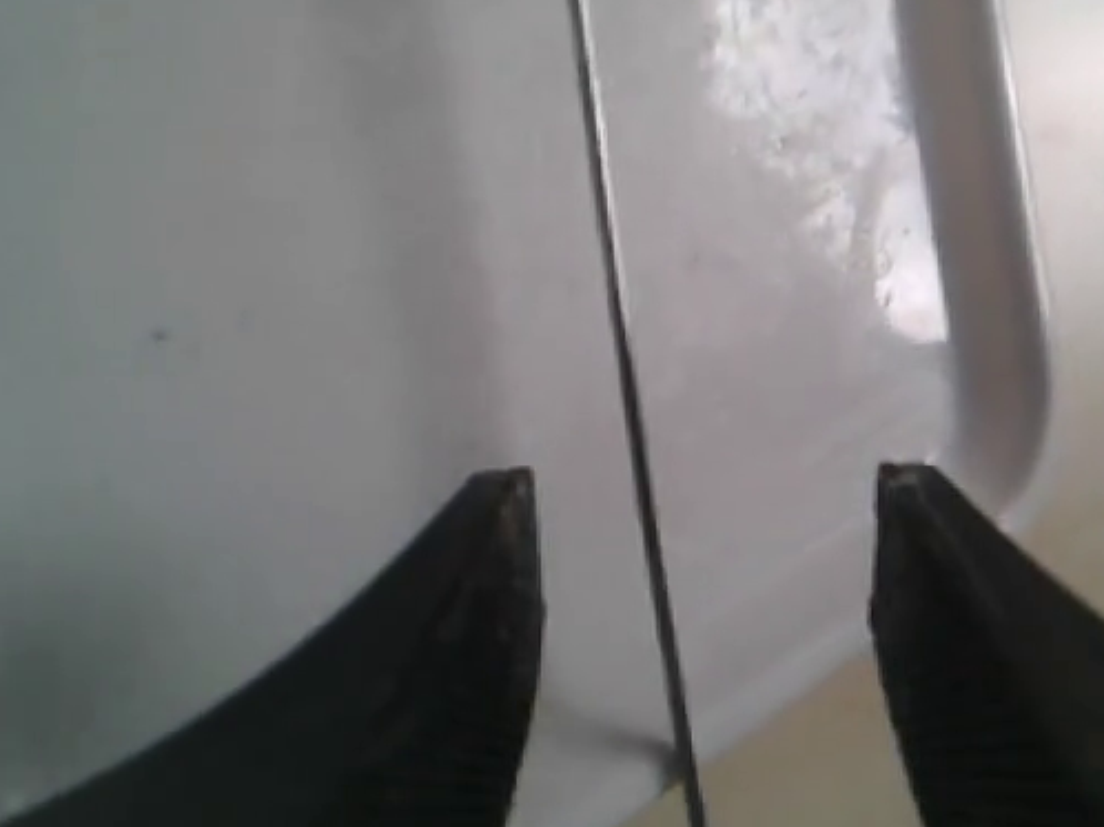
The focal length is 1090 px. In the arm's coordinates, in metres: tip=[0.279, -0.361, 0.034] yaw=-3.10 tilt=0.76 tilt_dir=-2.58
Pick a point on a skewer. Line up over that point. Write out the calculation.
Skewer: pixel (617, 331)
Going straight down, the gripper lands at: (511, 482)
Offset right in the image ≈ 0.018 m
Offset up in the image ≈ 0.020 m
Image right, in the arm's axes = (cos(yaw), sin(yaw)) = (cos(-3.10), sin(-3.10)) = (-0.999, -0.042)
Image up, in the arm's axes = (-sin(yaw), cos(yaw)) = (0.042, -0.999)
Move = offset right × image right + offset up × image up = 0.018 × (-0.999, -0.042) + 0.020 × (0.042, -0.999) = (-0.017, -0.021) m
Goal = tip + move = (0.279, -0.361) + (-0.017, -0.021) = (0.262, -0.382) m
Length of the move = √((-0.017)² + (-0.021)²) = 0.027 m
Already lined up (within 0.02 m)? 0.027 ≥ 0.02, so no
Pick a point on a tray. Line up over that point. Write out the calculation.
Tray: pixel (967, 218)
Going straight down, the gripper lands at: (511, 482)
Offset right in the image ≈ 0.099 m
Offset up in the image ≈ 0.039 m
Image right, in the arm's axes = (cos(yaw), sin(yaw)) = (cos(-3.10), sin(-3.10)) = (-0.999, -0.042)
Image up, in the arm's axes = (-sin(yaw), cos(yaw)) = (0.042, -0.999)
Move = offset right × image right + offset up × image up = 0.099 × (-0.999, -0.042) + 0.039 × (0.042, -0.999) = (-0.097, -0.043) m
Goal = tip + move = (0.279, -0.361) + (-0.097, -0.043) = (0.182, -0.404) m
Length of the move = √((-0.097)² + (-0.043)²) = 0.106 m
Already lined up (within 0.02 m)? 0.106 ≥ 0.02, so no
